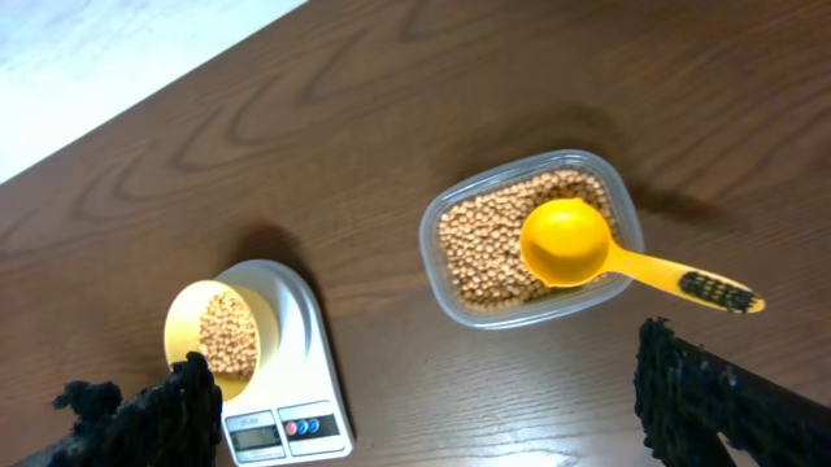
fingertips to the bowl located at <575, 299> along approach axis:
8 in
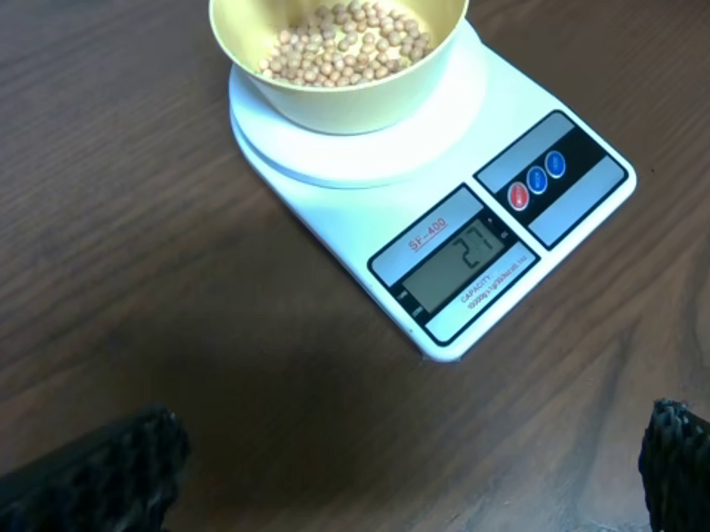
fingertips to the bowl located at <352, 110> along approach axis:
6 in
